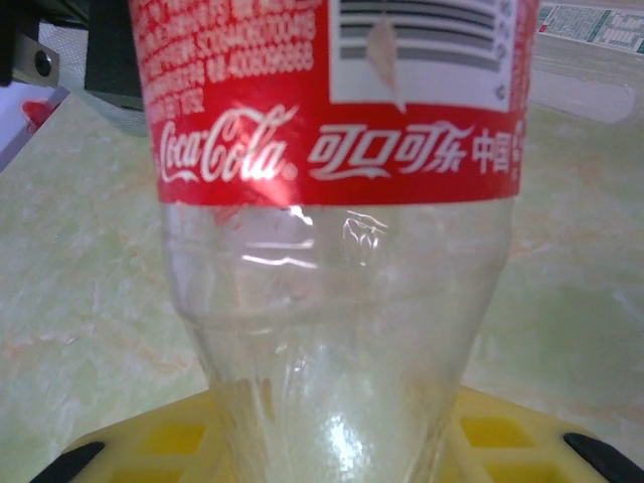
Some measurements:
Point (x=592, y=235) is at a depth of 24.3 centimeters.
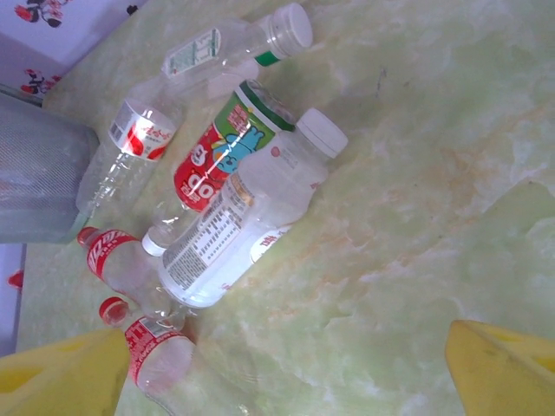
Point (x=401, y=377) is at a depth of 23.4 centimeters.
